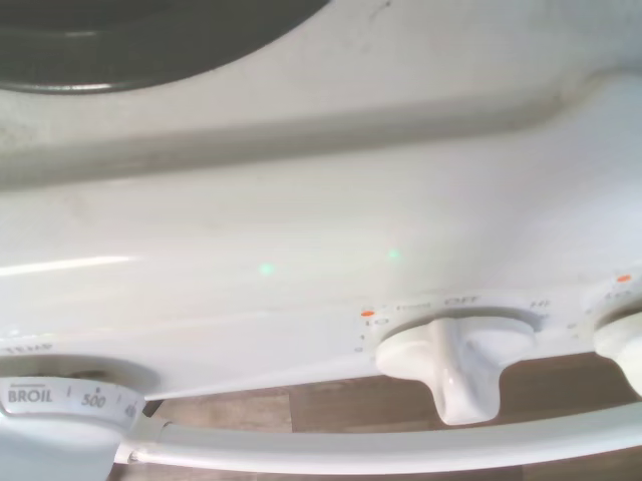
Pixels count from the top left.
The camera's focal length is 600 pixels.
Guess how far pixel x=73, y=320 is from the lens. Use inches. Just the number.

6.0

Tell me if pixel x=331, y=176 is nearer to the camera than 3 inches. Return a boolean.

false

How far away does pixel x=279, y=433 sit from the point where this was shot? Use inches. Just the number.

11.4

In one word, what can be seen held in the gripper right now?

Nothing

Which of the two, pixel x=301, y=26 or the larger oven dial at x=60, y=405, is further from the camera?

larger oven dial at x=60, y=405

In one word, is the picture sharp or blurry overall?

Blurry

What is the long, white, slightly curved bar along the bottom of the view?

It looks like the handle of an oven door.

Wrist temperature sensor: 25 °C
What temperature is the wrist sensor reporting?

25 °C

